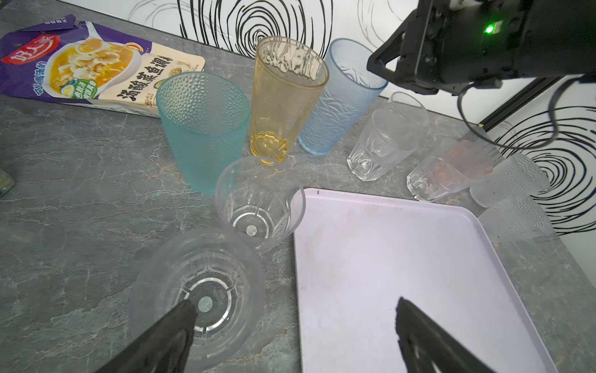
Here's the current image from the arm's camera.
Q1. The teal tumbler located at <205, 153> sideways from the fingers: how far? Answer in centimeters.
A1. I'd say 8.4 centimeters left.

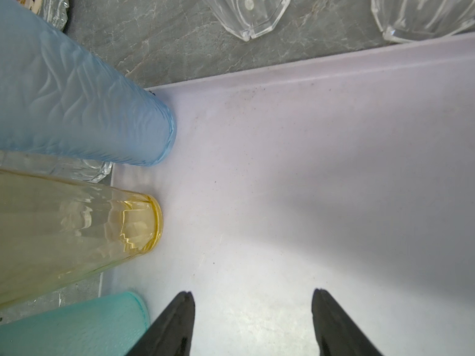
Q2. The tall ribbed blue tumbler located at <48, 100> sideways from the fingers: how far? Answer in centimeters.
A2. I'd say 11.4 centimeters left.

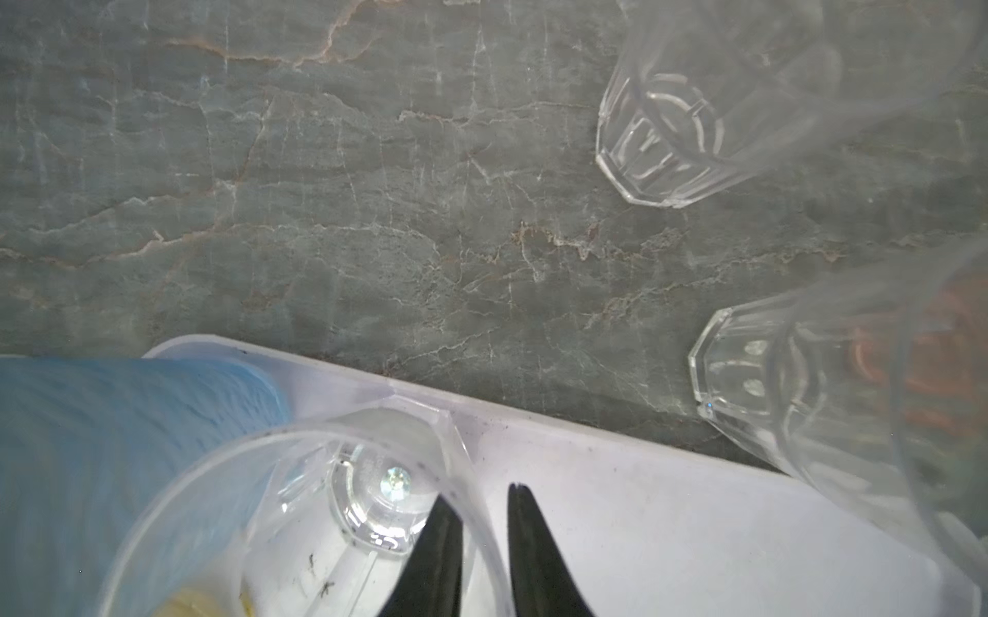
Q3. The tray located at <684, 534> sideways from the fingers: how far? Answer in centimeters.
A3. I'd say 9.1 centimeters right.

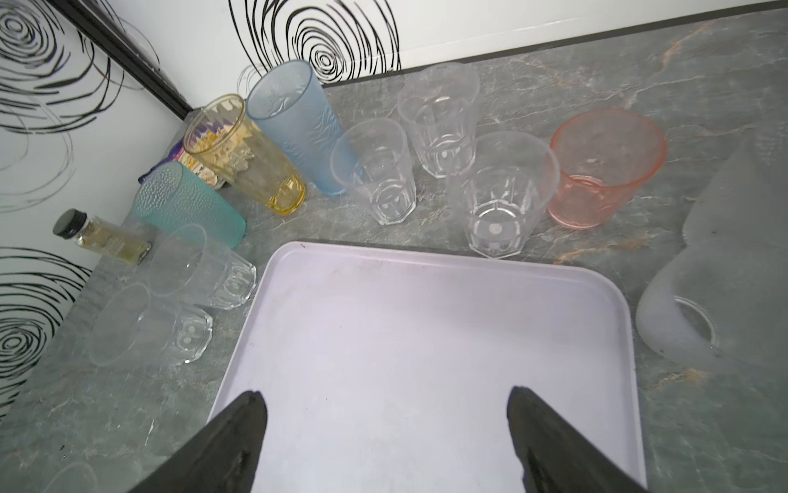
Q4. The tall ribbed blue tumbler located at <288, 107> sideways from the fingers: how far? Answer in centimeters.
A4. I'd say 9.7 centimeters left.

